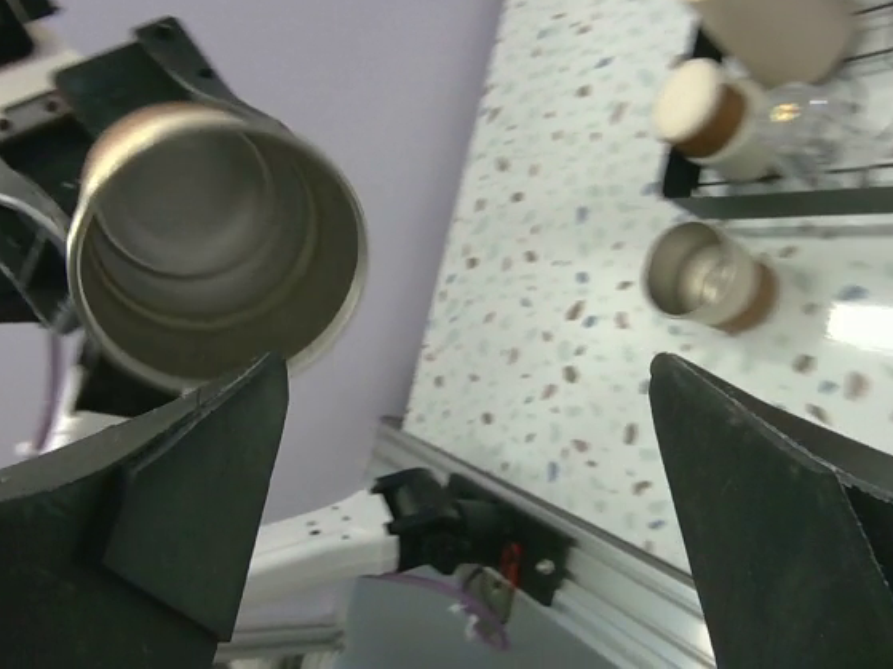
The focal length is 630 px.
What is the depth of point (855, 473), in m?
0.08
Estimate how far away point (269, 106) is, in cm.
77.8
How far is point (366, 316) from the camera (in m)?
0.88
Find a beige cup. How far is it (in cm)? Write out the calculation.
Pixel: (703, 278)
Endpoints: (649, 250), (771, 311)
Size in pixels = √((771 − 649)² + (311 − 250)²) = 136 px
Actual size ≈ 10.4 cm
Distance from the camera = focal length × actual size ÷ size in pixels = 630 × 10.4 ÷ 136 = 48.2 cm
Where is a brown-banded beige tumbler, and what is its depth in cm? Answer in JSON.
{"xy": [216, 249], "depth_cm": 20.8}
